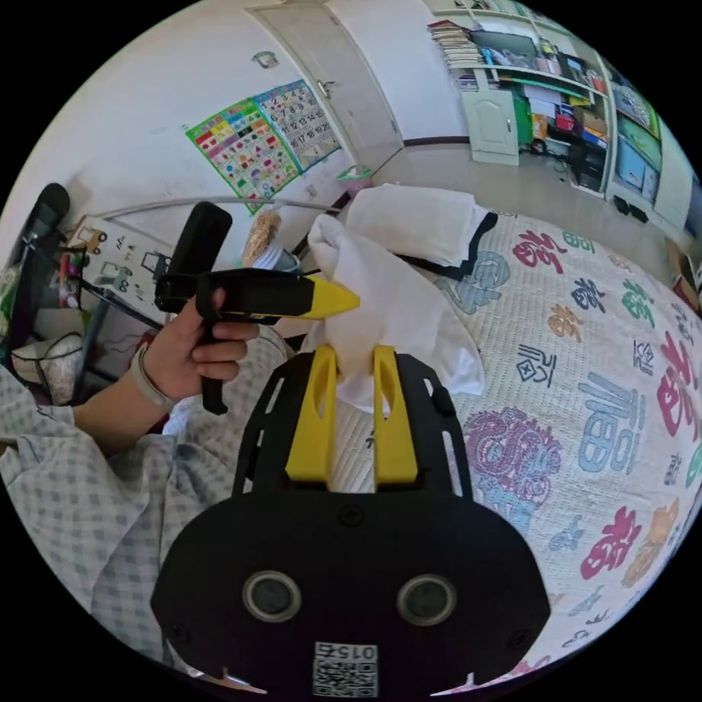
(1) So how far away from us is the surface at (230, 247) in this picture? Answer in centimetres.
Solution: About 125 cm.
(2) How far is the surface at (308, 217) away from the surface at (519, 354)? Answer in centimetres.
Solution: About 181 cm.
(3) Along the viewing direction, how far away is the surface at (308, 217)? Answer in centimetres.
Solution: About 157 cm.
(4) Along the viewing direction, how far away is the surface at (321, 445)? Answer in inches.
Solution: About 3 in.
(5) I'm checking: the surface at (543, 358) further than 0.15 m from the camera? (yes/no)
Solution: Yes.
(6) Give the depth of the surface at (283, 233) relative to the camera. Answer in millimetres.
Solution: About 1492 mm.
